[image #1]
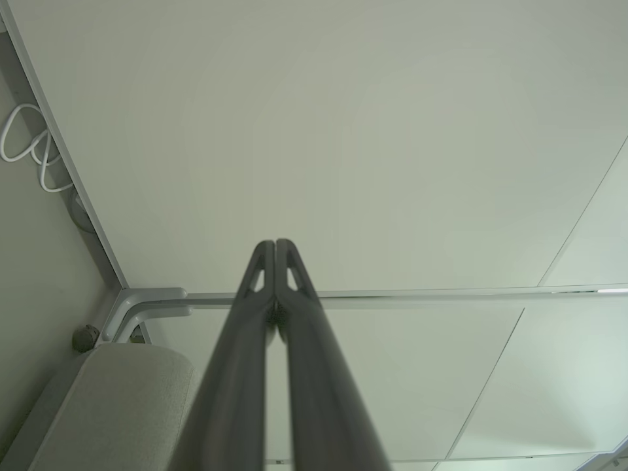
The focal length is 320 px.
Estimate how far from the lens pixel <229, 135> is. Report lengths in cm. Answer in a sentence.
It's roughly 62.7 centimetres from the lens.

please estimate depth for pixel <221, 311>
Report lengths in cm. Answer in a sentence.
Its depth is about 94.3 centimetres.

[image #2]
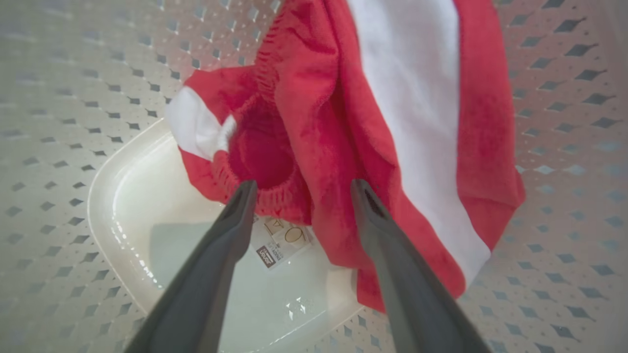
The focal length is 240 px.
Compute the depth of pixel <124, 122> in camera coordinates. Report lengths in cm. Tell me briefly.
Estimated at 14.0 centimetres.

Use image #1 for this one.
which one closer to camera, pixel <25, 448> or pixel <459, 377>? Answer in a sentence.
Pixel <25, 448> is nearer.

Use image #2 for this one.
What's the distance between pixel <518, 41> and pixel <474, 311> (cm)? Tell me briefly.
14.8 centimetres

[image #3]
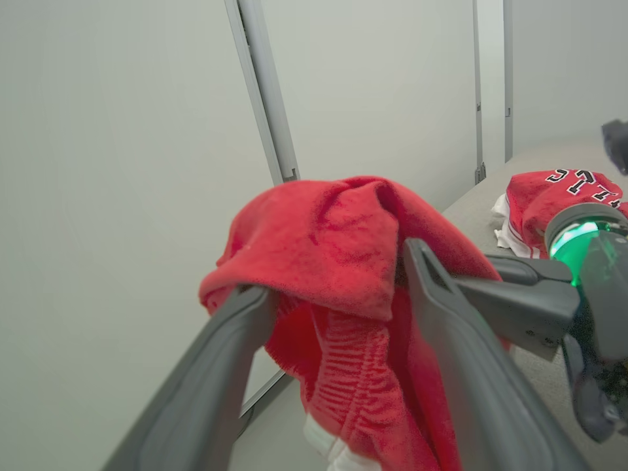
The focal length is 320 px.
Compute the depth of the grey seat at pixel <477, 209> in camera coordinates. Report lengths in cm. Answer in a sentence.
The camera is 63.7 centimetres from the grey seat at pixel <477, 209>.

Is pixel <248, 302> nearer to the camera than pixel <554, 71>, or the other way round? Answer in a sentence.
Pixel <248, 302> is nearer the lens.

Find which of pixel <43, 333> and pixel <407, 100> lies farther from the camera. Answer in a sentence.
Pixel <407, 100> is the farther one.

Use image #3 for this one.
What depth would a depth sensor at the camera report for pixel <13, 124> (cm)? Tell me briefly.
Estimated at 41.0 centimetres.

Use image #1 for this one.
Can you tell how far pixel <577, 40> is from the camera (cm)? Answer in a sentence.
I'd say 57.6 centimetres.

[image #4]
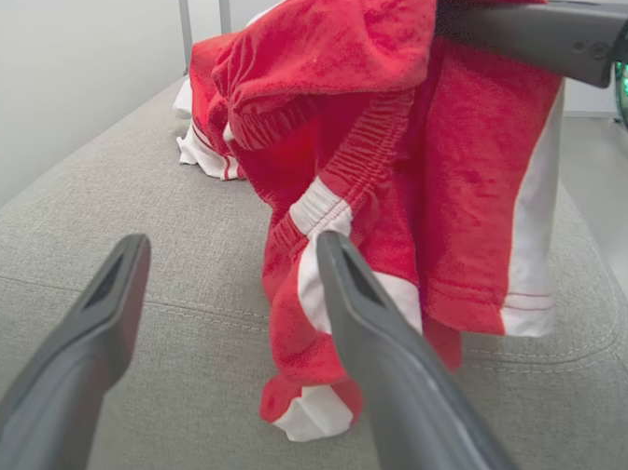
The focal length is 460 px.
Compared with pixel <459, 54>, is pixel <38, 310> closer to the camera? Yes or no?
No

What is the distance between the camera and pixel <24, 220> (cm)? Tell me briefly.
Maybe 37.5 centimetres.

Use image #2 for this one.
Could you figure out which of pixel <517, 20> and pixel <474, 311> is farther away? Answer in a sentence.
Pixel <474, 311> is farther.

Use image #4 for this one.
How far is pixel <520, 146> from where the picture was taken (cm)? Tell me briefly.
18.5 centimetres from the camera.

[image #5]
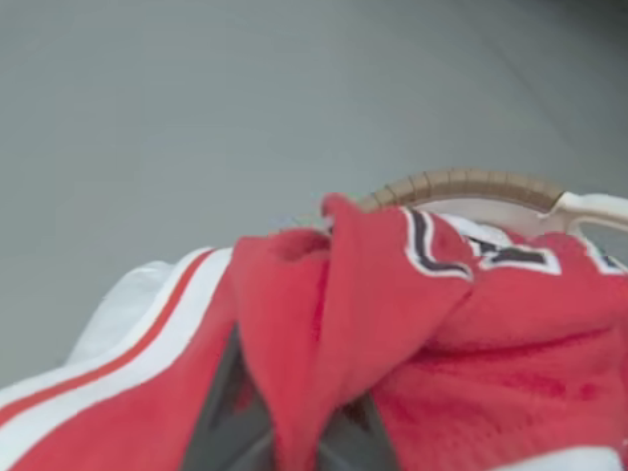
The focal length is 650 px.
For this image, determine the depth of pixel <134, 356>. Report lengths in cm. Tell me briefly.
Depth: 12.1 centimetres.

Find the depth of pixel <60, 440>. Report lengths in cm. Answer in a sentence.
The camera is 10.4 centimetres from pixel <60, 440>.

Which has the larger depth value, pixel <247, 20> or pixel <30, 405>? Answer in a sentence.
It would be pixel <247, 20>.

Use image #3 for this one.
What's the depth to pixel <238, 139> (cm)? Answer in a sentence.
Its depth is about 62.1 centimetres.

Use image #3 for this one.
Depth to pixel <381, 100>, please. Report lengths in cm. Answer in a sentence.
That's 89.4 centimetres.

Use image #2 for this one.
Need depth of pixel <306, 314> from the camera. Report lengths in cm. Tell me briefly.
About 18.4 centimetres.

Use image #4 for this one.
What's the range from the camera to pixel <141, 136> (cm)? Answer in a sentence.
Its depth is about 49.6 centimetres.

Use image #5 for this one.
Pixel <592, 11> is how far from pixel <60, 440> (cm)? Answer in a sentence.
I get 49.8 centimetres.

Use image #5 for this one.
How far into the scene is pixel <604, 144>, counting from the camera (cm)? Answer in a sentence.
It's about 44.3 centimetres away.

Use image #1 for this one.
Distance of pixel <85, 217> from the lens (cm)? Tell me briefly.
Roughly 76.6 centimetres from the viewpoint.

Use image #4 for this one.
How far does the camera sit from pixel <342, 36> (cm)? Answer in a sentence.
It's 14.6 centimetres away.

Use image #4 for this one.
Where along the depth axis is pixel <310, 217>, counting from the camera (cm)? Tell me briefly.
Maybe 17.9 centimetres.

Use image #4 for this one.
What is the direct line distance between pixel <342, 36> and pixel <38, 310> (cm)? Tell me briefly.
Roughly 30.7 centimetres.

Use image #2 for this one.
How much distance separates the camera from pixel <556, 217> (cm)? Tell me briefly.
13.1 centimetres or so.

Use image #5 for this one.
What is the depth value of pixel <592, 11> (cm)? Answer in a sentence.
That's 48.9 centimetres.

